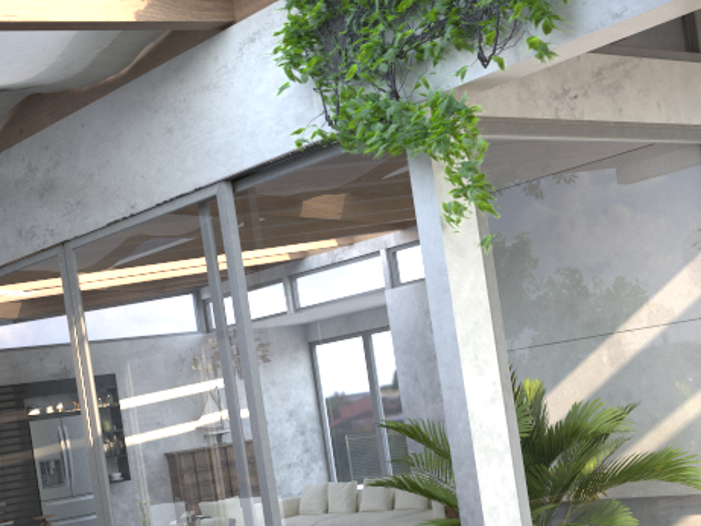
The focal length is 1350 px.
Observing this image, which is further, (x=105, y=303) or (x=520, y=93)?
(x=105, y=303)

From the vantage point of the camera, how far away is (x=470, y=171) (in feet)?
17.3

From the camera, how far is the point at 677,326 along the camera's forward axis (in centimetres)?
653

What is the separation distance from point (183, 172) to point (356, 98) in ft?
5.44

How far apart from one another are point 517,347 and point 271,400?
1562 mm

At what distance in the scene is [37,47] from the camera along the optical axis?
7132 mm

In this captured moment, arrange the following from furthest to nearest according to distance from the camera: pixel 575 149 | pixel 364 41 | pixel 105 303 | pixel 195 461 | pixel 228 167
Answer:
pixel 105 303
pixel 195 461
pixel 228 167
pixel 575 149
pixel 364 41

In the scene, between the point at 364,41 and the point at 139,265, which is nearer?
the point at 364,41

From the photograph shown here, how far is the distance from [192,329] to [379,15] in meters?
2.32

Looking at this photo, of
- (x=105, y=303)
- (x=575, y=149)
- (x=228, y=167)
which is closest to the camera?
(x=575, y=149)

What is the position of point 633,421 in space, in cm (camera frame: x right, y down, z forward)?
(133, 74, 623)

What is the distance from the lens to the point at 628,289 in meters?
6.35

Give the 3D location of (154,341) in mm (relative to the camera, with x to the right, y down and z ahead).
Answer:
(-1074, 439, 7623)

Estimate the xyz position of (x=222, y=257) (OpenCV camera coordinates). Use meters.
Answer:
(-0.64, -0.02, 7.01)

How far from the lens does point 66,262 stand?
8.42 m

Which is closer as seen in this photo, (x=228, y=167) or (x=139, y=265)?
(x=228, y=167)

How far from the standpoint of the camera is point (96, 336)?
8167 mm

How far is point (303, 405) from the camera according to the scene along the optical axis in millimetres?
6670

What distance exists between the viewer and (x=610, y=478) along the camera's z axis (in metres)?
6.08

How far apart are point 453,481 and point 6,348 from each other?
14.2 ft

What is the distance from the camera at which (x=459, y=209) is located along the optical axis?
5.37 m

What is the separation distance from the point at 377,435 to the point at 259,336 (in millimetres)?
1025

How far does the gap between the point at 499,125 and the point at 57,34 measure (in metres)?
2.41
